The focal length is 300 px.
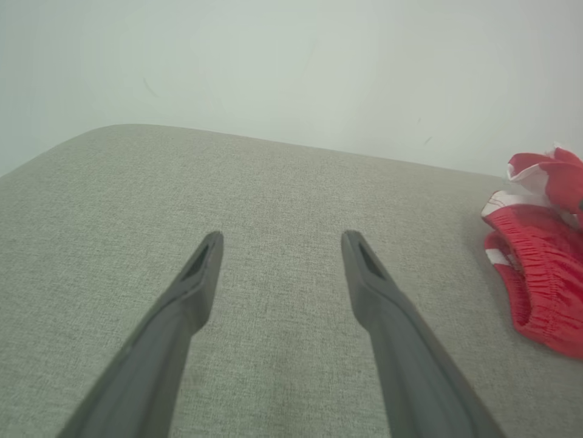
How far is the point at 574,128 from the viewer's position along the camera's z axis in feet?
2.01

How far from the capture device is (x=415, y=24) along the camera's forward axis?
0.53m

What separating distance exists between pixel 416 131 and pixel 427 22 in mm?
192

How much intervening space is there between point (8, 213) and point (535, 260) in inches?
17.23

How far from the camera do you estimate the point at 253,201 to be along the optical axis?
0.29 metres

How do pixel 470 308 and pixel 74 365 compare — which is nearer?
pixel 74 365

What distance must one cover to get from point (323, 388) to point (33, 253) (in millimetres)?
233

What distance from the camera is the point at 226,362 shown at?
0.17 metres

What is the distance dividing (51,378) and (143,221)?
13.5cm

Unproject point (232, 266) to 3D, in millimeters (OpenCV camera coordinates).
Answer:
(-46, 37, 225)

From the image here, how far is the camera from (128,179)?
12.06 inches

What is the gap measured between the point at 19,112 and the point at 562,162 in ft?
3.02

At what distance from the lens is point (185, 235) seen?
24.5 cm

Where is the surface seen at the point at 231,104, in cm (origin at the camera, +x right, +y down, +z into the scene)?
(-12.3, -23.3, 60.4)

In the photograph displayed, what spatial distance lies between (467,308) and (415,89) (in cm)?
49.5

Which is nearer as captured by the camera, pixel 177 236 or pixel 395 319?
pixel 395 319

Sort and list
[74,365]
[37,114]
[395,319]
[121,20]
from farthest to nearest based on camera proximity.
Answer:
[37,114] → [121,20] → [74,365] → [395,319]

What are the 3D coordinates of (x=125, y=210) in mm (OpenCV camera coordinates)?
(-153, -8, 262)

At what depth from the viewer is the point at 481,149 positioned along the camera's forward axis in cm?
64.1

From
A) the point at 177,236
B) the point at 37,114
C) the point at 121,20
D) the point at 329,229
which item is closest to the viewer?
the point at 177,236

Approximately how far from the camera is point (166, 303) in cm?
7.4

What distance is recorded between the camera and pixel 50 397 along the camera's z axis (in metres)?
0.14

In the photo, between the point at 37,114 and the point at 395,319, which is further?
the point at 37,114
